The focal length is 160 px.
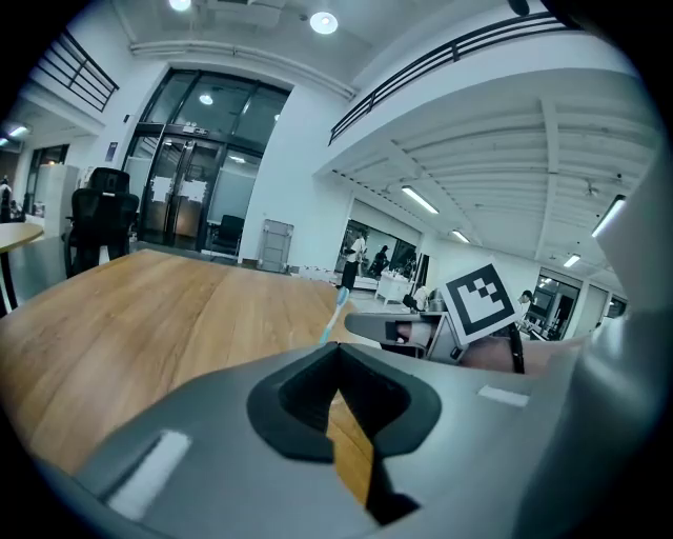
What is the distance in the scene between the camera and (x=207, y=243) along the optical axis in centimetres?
314.7

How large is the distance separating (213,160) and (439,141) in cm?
437.1

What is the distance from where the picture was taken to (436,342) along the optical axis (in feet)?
0.419

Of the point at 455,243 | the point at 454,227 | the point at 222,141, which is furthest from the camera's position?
the point at 455,243

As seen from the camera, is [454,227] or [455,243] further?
[455,243]

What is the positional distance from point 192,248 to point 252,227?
5.376 feet

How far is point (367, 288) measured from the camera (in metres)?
4.967

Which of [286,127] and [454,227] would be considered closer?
[286,127]

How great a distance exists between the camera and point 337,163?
2672 mm

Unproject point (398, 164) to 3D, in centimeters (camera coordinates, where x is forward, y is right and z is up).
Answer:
(216.2, 99.1, 162.0)

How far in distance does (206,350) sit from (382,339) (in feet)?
1.025

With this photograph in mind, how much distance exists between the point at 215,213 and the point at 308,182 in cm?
232.5

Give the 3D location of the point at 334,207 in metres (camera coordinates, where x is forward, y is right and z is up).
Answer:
(3.947, -0.010, 1.528)

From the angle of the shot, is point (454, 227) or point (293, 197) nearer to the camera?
point (293, 197)

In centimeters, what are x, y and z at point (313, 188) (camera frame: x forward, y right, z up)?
(358.5, -51.6, 188.6)

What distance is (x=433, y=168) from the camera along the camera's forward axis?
2.163 meters

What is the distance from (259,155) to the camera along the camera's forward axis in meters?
3.076

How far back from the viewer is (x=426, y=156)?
6.310ft

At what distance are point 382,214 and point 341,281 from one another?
248.9 centimetres

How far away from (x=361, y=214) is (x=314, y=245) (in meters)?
1.695

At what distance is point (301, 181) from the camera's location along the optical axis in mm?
3408

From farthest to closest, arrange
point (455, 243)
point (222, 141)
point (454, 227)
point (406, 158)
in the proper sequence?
point (455, 243) → point (454, 227) → point (222, 141) → point (406, 158)

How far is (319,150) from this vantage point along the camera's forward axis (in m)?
3.342
